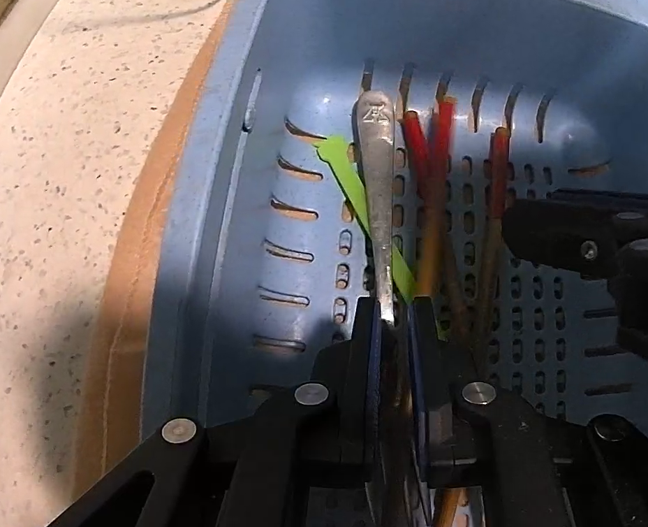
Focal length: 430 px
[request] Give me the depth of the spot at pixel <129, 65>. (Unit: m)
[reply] 0.20 m, roughly.
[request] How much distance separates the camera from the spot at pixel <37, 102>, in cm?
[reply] It's about 19 cm away.
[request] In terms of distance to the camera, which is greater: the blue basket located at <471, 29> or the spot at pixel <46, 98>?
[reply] The spot at pixel <46, 98> is the more distant one.
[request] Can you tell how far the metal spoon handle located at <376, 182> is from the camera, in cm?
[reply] Approximately 17 cm.
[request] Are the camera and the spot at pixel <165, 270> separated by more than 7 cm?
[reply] yes
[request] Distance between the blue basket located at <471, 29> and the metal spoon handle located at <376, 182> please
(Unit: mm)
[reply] That's roughly 75 mm.
